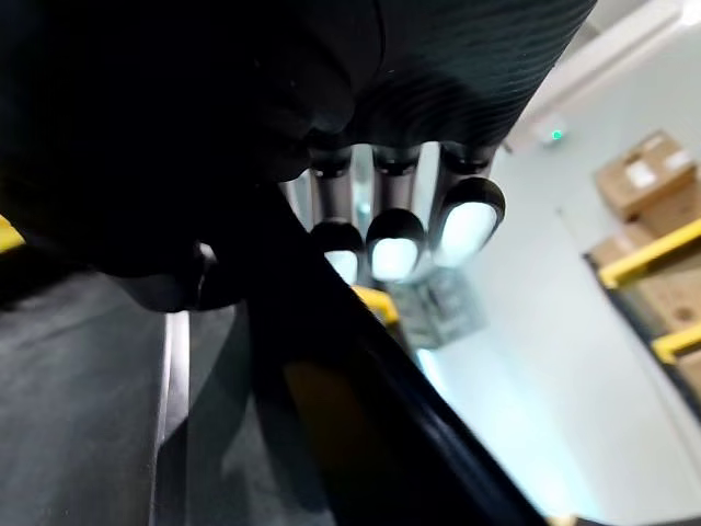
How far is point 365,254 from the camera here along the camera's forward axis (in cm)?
11.6

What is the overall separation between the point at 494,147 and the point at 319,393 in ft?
0.28

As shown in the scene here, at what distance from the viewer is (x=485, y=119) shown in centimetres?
8.4

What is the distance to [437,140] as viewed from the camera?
83mm

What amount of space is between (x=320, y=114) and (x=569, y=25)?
0.185 ft

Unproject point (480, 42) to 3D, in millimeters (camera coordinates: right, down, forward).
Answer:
(26, -44, 62)

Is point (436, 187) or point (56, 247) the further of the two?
point (436, 187)

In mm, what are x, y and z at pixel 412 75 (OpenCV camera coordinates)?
(13, -38, 62)

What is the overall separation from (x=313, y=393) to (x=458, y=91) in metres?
0.07

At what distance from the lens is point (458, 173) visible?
103mm

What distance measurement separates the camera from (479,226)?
10.8 cm

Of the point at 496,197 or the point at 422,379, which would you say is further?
the point at 496,197

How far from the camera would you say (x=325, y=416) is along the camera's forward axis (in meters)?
0.06

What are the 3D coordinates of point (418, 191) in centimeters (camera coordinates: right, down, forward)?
(2.5, -2.8, 10.7)

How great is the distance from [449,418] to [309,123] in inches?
2.41

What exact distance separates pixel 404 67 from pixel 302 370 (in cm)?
6.0

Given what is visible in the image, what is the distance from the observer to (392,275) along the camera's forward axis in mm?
125

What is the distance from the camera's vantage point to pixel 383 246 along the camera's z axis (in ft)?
0.37

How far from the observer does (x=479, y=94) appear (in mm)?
75

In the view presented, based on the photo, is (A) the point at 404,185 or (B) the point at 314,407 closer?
(B) the point at 314,407
